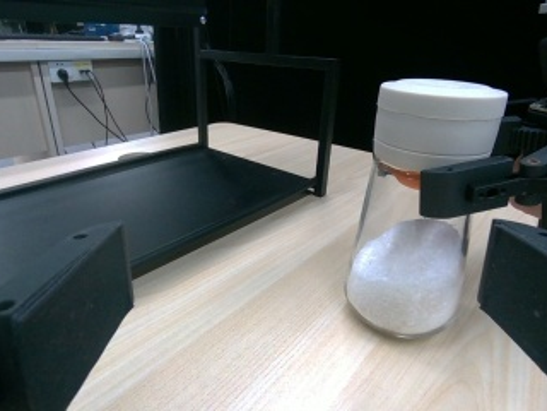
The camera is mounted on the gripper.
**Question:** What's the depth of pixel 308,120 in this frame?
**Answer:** I'd say 1.281 meters.

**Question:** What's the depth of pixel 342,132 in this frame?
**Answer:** I'd say 1.235 meters.

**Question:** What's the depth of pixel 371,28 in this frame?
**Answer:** I'd say 1.082 meters.

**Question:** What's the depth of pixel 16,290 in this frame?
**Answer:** I'd say 0.060 meters.

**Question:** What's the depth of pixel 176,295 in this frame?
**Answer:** I'd say 0.250 meters.

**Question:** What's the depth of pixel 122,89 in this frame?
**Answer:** I'd say 1.698 meters.

